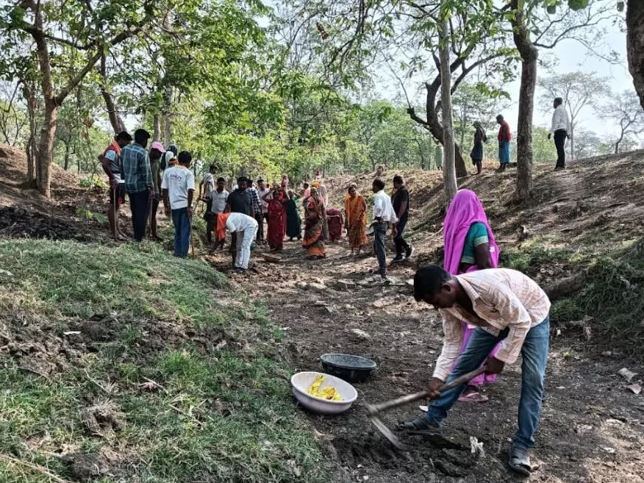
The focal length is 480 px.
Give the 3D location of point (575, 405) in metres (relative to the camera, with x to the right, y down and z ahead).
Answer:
(2.08, 1.34, 3.97)

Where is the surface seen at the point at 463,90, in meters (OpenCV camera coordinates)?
(9.36, -9.96, 31.85)

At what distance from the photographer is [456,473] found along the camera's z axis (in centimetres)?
291

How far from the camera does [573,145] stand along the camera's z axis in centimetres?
4982

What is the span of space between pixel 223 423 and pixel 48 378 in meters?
1.00

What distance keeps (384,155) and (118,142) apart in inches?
1310

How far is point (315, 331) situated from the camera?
5.67m

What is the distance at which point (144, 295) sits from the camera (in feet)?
13.7

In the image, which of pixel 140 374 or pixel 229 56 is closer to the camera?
pixel 140 374

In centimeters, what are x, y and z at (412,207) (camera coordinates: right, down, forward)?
(296, -111, 1586)

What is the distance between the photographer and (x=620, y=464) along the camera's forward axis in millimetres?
3090

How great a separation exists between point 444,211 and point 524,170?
2447mm

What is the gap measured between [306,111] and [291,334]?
748 inches

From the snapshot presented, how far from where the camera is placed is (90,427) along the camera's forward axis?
7.81ft

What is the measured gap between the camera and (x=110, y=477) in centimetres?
211

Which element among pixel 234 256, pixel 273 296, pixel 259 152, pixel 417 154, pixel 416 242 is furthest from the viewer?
pixel 417 154

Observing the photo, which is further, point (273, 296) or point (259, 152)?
point (259, 152)

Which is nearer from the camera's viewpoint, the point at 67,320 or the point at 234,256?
the point at 67,320

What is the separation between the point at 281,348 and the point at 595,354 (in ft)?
10.4

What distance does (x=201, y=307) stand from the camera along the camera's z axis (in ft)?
15.0

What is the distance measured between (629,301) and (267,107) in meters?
6.69

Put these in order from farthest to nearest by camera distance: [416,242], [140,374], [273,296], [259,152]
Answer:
[259,152] > [416,242] > [273,296] > [140,374]

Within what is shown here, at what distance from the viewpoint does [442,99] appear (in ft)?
30.1
